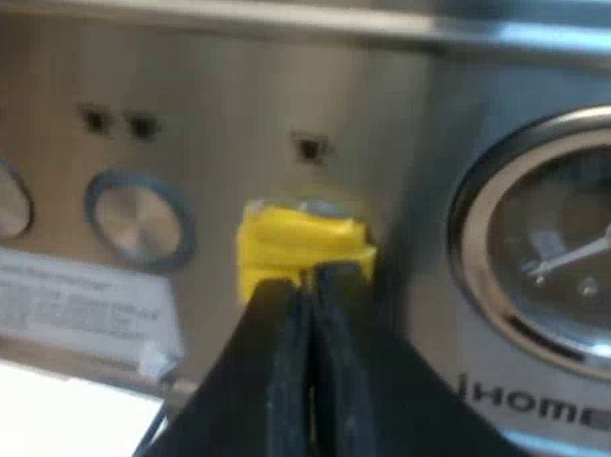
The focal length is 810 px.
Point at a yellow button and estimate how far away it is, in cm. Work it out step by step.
Location: (298, 237)
Endpoints: (236, 257), (369, 227)
Span in pixels = √((369 − 236)² + (257 − 227)²) = 136 px
True span ≈ 2.2 cm
Depth = focal length × true span ÷ span in pixels = 810 × 2.2 ÷ 136 = 13.1 cm
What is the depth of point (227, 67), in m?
0.110
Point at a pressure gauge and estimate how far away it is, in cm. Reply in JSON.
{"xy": [604, 244], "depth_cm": 11.3}
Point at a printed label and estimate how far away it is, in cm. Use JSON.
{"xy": [18, 300], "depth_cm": 15.8}
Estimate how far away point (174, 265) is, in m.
0.139
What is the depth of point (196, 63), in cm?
11.1
